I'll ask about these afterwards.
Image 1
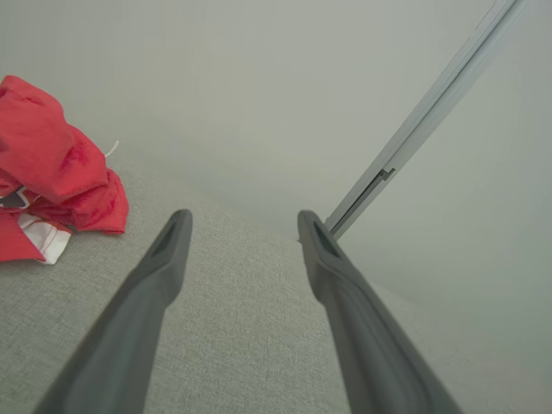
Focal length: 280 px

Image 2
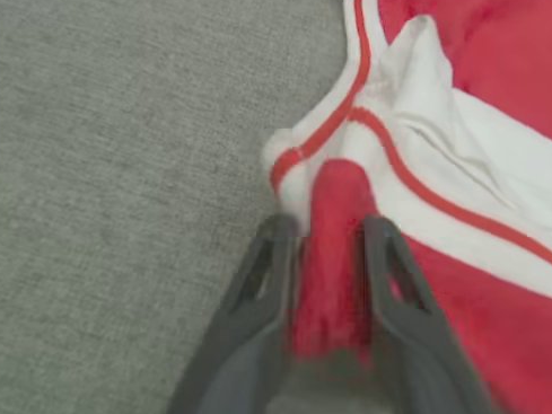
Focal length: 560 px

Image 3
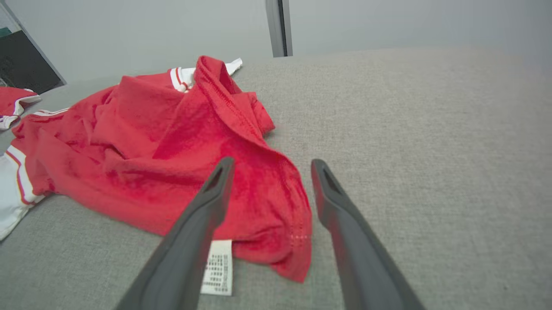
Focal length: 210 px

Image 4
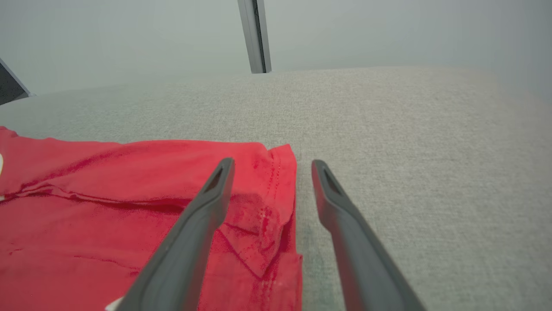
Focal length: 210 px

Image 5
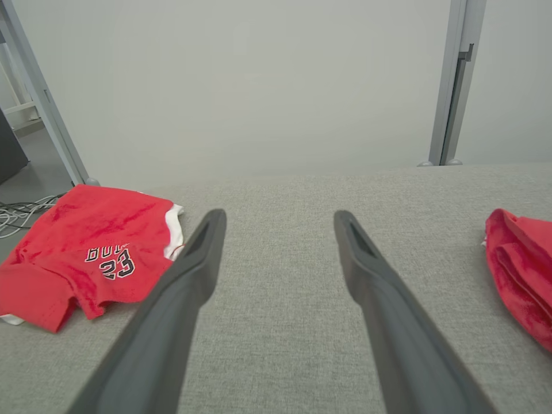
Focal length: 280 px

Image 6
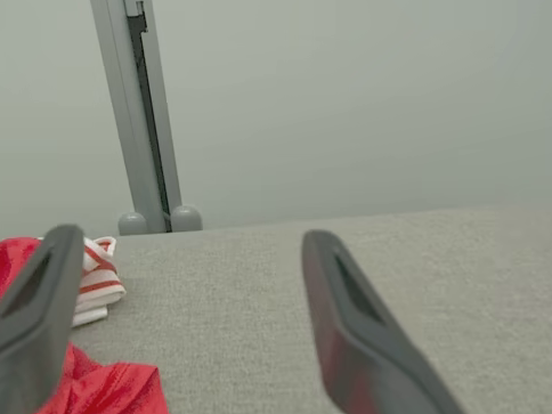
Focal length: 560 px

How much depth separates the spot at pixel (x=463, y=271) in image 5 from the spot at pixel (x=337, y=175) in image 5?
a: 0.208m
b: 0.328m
a
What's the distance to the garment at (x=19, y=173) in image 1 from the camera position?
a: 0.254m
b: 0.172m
b
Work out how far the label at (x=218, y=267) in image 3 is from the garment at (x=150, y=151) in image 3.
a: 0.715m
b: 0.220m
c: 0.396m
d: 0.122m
d
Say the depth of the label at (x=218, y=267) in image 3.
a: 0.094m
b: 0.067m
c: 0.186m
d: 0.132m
d
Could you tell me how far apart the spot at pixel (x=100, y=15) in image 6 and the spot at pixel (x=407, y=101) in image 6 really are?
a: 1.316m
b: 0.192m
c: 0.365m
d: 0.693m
c
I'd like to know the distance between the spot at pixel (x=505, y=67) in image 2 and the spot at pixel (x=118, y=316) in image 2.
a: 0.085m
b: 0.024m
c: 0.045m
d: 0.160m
d
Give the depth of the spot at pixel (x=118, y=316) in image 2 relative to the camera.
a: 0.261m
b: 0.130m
b
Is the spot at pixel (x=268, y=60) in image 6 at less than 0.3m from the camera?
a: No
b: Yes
a
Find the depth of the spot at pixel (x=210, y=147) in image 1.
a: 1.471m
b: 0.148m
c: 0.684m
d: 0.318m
c
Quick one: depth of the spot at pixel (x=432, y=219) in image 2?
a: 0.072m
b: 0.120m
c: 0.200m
b
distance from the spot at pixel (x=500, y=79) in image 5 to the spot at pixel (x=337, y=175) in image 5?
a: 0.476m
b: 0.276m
a
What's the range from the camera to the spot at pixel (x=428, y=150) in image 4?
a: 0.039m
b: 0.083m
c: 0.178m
c
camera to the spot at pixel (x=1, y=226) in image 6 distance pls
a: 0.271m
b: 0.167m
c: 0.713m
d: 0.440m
c
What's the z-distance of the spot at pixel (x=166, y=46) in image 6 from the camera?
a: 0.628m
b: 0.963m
a
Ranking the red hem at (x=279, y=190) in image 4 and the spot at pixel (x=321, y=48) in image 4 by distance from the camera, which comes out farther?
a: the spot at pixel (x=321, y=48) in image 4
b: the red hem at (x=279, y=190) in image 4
a
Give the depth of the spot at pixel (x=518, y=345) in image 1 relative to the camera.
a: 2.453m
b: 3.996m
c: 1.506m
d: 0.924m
d
